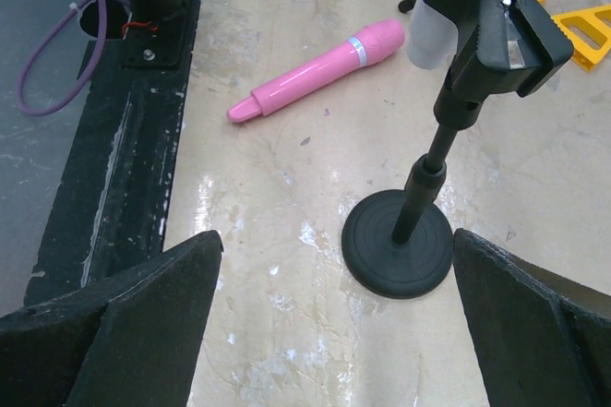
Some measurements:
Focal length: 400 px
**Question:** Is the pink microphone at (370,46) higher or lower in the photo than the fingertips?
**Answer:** Higher.

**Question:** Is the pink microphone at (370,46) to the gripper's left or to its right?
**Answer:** Right.

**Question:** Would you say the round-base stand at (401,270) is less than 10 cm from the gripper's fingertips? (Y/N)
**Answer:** N.

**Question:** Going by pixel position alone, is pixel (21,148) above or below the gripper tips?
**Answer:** Above.

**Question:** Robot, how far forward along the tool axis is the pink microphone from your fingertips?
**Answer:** Roughly 36.6 cm.

